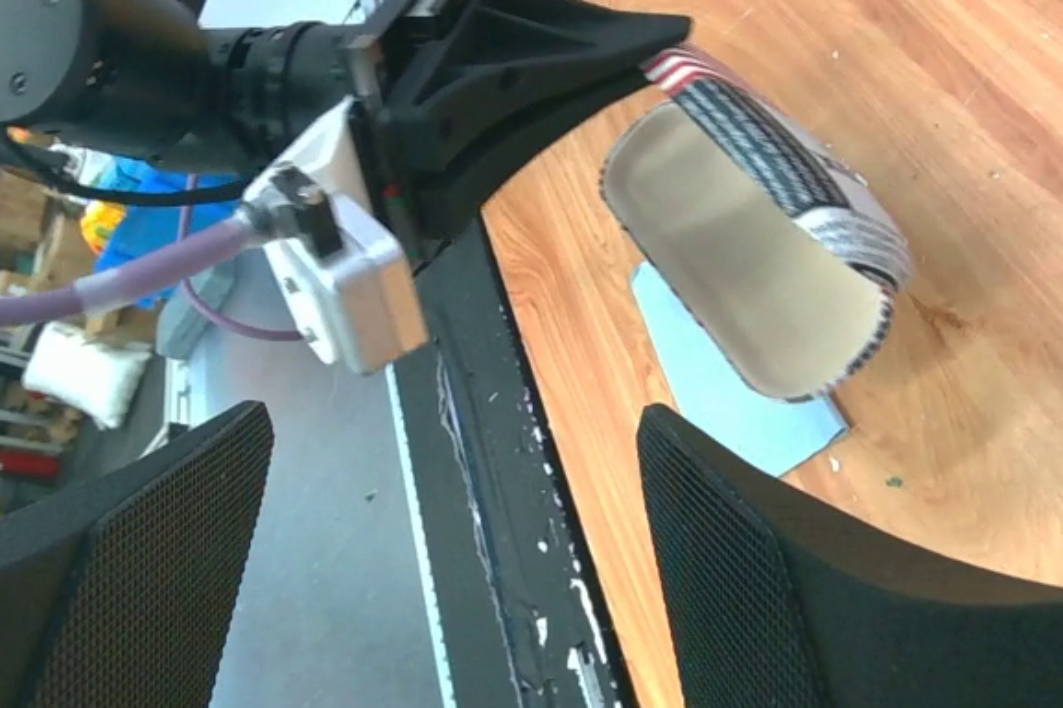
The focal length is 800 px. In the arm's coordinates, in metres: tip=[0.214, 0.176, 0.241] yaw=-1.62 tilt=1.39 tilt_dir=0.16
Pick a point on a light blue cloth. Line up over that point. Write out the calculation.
Light blue cloth: pixel (774, 432)
Spot straight below the gripper: (934, 547)
Offset right in the picture ≈ -0.055 m
Offset up in the picture ≈ 0.055 m
Picture right, in the arm's axes = (cos(yaw), sin(yaw)) = (cos(-1.62), sin(-1.62)) = (-0.049, -0.999)
Picture up, in the arm's axes = (-sin(yaw), cos(yaw)) = (0.999, -0.049)
Move = offset right × picture right + offset up × picture up = -0.055 × (-0.049, -0.999) + 0.055 × (0.999, -0.049) = (0.058, 0.052) m
Target = tip + move = (0.214, 0.176) + (0.058, 0.052) = (0.272, 0.228) m
Distance to move = √(0.058² + 0.052²) = 0.078 m
Lined up before moving (within 0.02 m)? 0.078 ≥ 0.02, so no
